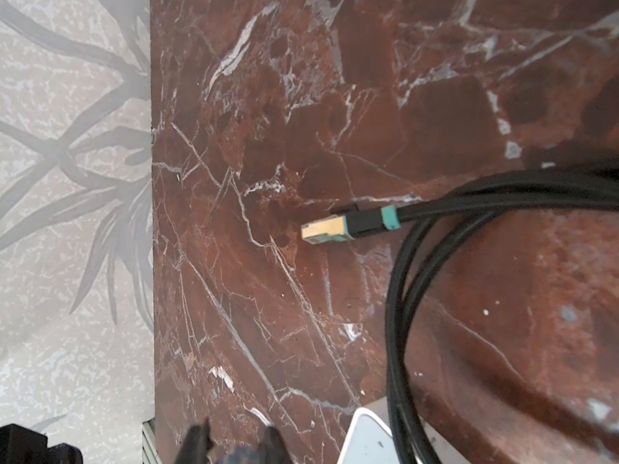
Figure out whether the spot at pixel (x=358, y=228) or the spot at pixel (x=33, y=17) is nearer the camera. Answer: the spot at pixel (x=358, y=228)
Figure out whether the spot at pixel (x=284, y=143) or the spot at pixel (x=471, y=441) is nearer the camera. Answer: the spot at pixel (x=471, y=441)
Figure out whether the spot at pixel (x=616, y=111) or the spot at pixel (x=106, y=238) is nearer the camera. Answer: the spot at pixel (x=616, y=111)
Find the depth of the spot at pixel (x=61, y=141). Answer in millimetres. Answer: 458 millimeters
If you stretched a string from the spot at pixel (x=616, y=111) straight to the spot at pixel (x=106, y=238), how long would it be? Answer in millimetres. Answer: 554 millimeters
